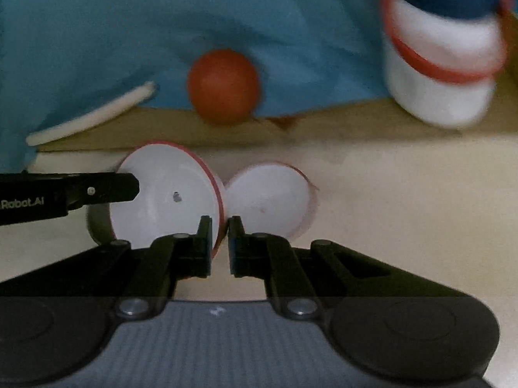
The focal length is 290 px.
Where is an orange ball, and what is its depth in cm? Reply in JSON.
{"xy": [223, 86], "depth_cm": 24.5}
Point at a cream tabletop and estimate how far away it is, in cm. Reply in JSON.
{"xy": [389, 195], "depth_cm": 23.5}
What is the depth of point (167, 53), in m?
0.30
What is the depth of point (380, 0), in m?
0.19
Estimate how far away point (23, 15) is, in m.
0.26
